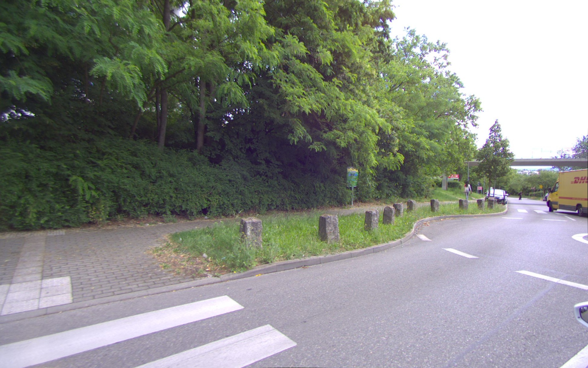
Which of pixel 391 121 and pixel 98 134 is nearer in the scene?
pixel 98 134

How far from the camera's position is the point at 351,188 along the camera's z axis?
15614 millimetres

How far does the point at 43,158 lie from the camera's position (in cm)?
650

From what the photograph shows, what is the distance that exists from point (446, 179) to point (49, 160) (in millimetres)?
53242

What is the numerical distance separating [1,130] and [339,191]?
11.4 m

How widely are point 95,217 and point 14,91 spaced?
3.06 m

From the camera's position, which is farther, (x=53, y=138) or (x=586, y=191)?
(x=586, y=191)

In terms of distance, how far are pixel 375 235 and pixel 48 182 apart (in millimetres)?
7422

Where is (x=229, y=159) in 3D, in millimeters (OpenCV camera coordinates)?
(-2465, -953, 11099)

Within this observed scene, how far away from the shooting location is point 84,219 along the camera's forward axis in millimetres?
7009

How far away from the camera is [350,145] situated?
11.4 meters

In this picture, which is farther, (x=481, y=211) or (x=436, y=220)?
(x=481, y=211)

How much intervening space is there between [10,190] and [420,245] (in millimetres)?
8982

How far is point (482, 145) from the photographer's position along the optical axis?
1022 inches

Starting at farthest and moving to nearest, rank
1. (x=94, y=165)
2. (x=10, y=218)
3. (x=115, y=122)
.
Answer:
1. (x=115, y=122)
2. (x=94, y=165)
3. (x=10, y=218)

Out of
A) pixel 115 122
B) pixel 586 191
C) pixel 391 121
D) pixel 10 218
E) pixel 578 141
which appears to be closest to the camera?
pixel 10 218

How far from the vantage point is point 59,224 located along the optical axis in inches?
264

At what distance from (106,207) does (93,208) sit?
1.03 ft

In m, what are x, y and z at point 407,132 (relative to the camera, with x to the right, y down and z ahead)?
(6.36, -2.93, 17.27)

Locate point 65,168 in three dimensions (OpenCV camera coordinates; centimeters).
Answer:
(-528, -39, 688)

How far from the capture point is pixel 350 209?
13.2 m

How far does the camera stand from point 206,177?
9.62m

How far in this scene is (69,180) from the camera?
6.66 metres
